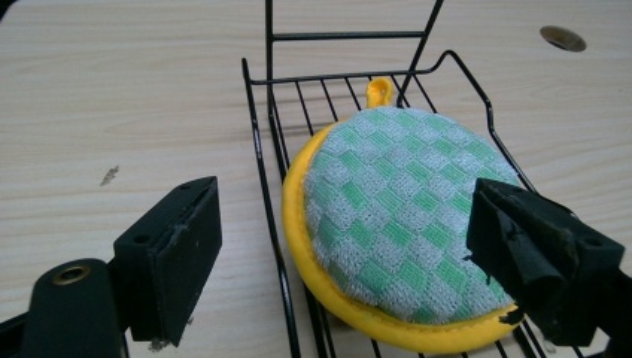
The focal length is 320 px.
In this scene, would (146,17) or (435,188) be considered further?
(146,17)

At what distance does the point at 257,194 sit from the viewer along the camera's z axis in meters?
0.205

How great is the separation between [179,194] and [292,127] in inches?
6.48

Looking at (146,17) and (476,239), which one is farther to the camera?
(146,17)

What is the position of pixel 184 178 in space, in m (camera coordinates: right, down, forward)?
(-0.084, -0.001, 0.206)

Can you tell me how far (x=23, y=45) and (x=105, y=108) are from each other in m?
0.105

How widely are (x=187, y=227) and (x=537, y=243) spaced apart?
7.8cm

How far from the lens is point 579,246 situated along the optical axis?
0.062 meters

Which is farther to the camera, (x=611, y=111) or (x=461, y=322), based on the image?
(x=611, y=111)

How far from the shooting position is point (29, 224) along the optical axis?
0.179m

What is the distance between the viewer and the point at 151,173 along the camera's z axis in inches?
8.10

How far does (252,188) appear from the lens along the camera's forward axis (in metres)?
0.207

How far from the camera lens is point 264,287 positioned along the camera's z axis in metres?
0.174

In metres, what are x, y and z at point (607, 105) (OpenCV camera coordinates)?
(0.268, -0.068, 0.296)

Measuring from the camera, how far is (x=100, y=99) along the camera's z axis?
0.237m

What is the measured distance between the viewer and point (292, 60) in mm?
285

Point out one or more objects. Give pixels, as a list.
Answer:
- black wire basket (261, 179)

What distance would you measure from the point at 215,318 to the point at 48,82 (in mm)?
220
